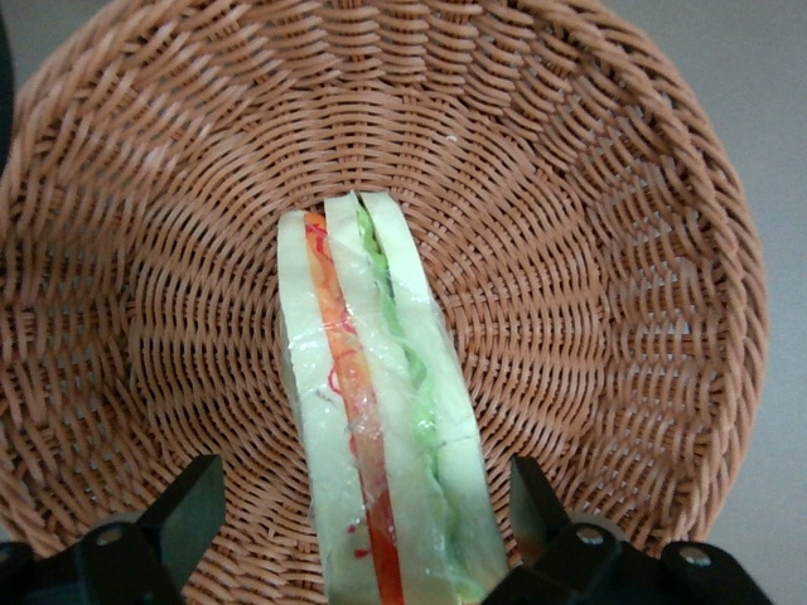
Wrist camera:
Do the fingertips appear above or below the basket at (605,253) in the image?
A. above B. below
B
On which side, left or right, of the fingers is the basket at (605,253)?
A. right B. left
A
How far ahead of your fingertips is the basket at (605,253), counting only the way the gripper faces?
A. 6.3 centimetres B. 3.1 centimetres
A
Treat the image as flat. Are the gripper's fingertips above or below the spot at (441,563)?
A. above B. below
A
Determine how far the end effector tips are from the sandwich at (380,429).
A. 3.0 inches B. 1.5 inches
B
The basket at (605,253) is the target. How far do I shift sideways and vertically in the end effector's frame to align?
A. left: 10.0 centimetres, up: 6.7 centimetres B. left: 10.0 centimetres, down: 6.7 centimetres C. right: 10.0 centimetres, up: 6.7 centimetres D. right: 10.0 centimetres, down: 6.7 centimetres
C
